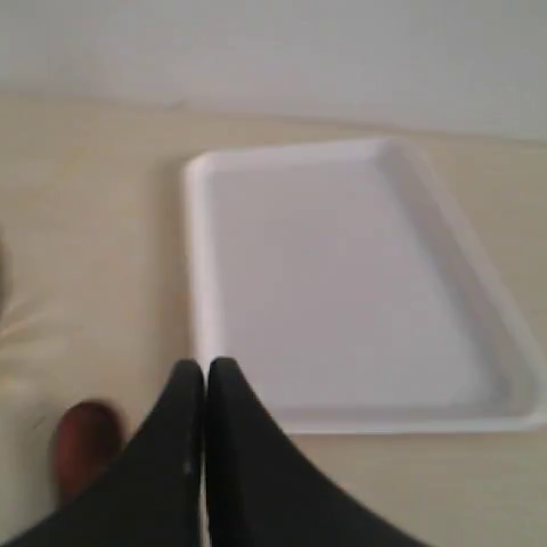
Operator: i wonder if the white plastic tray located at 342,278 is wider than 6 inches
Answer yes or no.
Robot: Yes.
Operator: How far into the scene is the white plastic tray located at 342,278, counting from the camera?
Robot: 0.399 metres.
